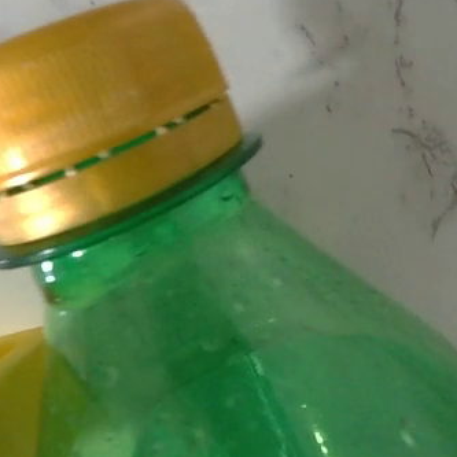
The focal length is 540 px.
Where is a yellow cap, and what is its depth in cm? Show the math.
Pixel: (62, 125)
Opposite edges: (45, 28), (118, 208)
Apparent size = √((118 - 45)² + (208 - 28)²) = 194 px
Real size ≈ 2.4 cm
Distance from the camera = focal length × real size / apparent size = 540 × 2.4 / 194 = 6.7 cm
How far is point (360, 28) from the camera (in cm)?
10.2
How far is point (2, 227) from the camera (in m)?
0.069
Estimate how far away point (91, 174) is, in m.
0.066
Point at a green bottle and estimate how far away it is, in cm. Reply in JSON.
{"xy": [233, 379], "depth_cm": 7.0}
